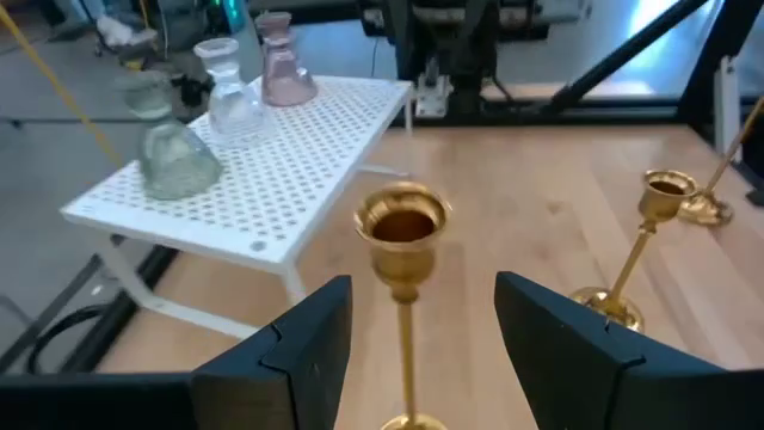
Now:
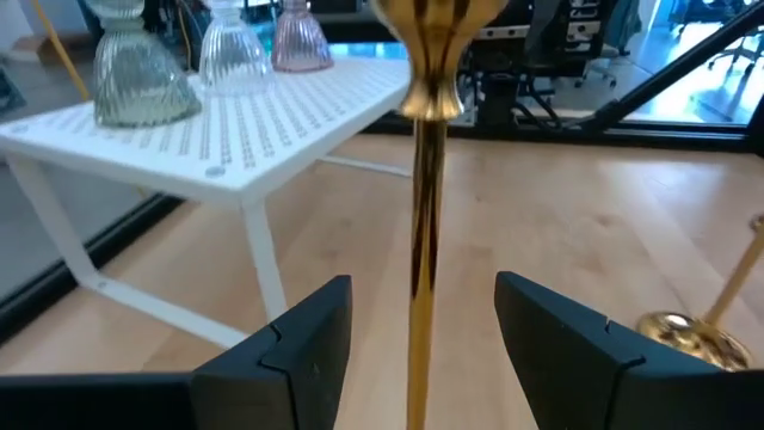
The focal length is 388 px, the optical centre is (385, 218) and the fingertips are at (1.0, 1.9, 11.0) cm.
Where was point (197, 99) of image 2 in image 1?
[219, 161]
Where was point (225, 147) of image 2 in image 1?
[256, 215]
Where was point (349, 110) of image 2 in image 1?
[349, 152]
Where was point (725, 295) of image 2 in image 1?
[627, 266]
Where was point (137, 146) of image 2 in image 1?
[187, 219]
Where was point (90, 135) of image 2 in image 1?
[146, 209]
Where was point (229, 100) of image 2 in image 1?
[241, 151]
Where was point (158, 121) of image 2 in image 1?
[194, 189]
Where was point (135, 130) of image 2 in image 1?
[179, 201]
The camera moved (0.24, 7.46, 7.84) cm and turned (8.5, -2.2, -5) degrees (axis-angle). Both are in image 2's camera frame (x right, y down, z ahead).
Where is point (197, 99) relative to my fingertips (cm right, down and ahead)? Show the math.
In image 1: (219, 161)
Lens distortion: small
With the camera's turn undone = (219, 161) rotated by (-8.5, 2.2, 5) degrees = (241, 206)
Shift in y = 206 - 99 = 107 px
Pixels from centre = 206 - 218 = -12 px
Depth = (focal length * move down - pixels from centre * move ahead) / shift = (388 * 7.46 - (-12) * 7.84) / 107 = (2894.48 - (-94.08)) / 107 = 2988.56 / 107 = 27.9 cm
Right of the camera: about -13.6 cm
Down from the camera: about -8.7 cm
Offset = (right, down, depth) - fingertips = (-13.6, -8.7, 27.9) - (1.0, 1.9, 11.0) = (-14.6, -10.6, 16.9) cm
Between the fingers? no
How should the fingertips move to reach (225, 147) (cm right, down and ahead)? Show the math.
In image 1: (256, 215)
Lens distortion: small
With the camera's turn undone = (256, 215) rotated by (-8.5, 2.2, 5) degrees = (270, 262)
Shift in y = 262 - 147 = 115 px
Pixels from centre = 262 - 218 = 44 px
Depth = (focal length * move down - pixels from centre * move ahead) / shift = (388 * 7.46 - 44 * 7.84) / 115 = (2894.48 - 344.96) / 115 = 2549.52 / 115 = 22.2 cm
Right of the camera = (x - centre x) * depth / focal length = (225 - 385) * 22.2 / 388 = -9.2 cm
Down from the camera = (y - centre y) * depth / focal length = (147 - 218) * 22.2 / 388 = -4.1 cm
Offset = (right, down, depth) - fingertips = (-9.2, -4.1, 22.2) - (1.0, 1.9, 11.0) = (-10.2, -6.0, 11.2) cm
Between the fingers? no
